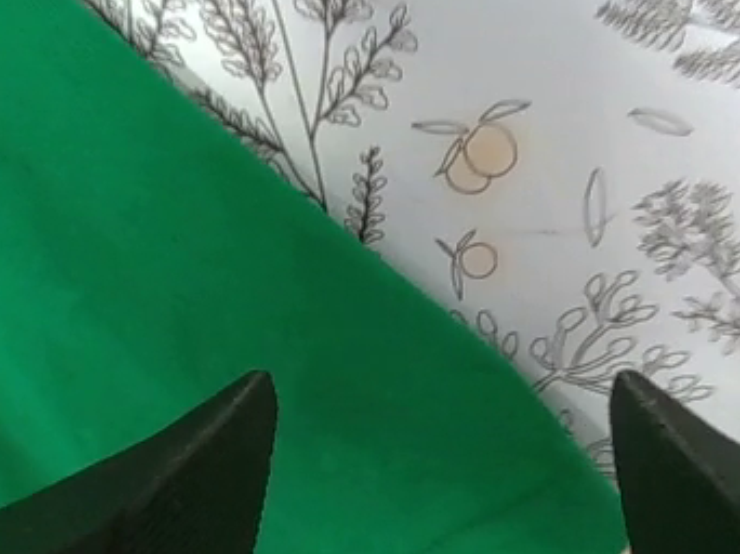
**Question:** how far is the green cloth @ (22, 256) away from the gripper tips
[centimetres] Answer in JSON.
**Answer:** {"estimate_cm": 7.8}

